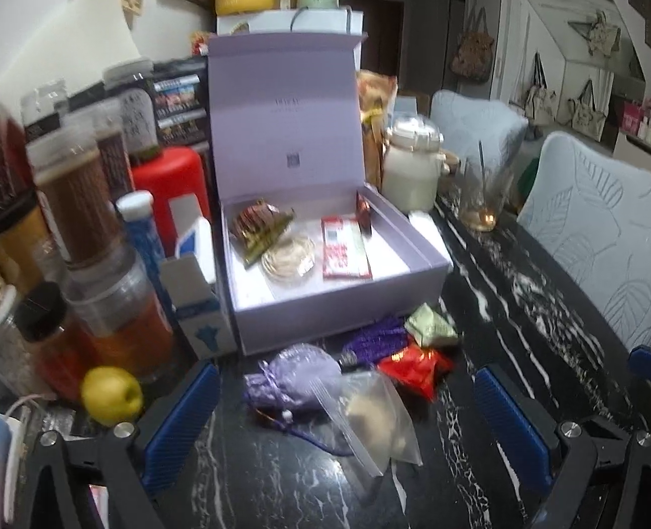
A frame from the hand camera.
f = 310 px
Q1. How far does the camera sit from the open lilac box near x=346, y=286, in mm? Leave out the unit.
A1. 274

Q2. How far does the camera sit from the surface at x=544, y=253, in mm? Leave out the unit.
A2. 431

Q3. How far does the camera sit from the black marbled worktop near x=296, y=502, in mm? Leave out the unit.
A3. 172

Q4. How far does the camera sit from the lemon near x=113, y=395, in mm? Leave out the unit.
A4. 186

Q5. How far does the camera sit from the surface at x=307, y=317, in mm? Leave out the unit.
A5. 278

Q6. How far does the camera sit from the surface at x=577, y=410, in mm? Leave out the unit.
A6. 206

